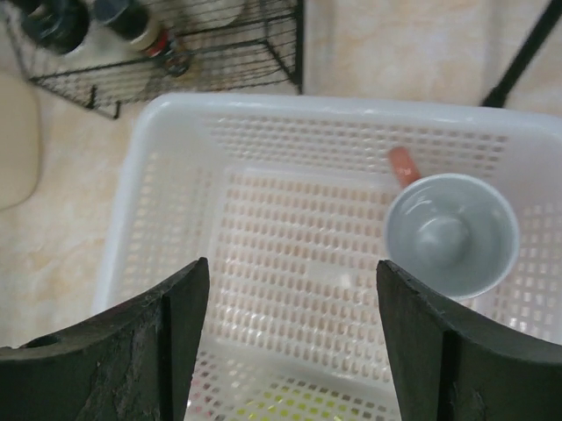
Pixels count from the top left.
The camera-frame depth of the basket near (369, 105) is 0.270 m.
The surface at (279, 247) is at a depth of 0.391 m.
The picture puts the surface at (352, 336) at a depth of 0.350 m.
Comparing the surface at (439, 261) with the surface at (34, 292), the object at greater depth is the surface at (34, 292).
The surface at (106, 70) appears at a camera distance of 0.380 m.
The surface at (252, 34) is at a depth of 0.420 m.
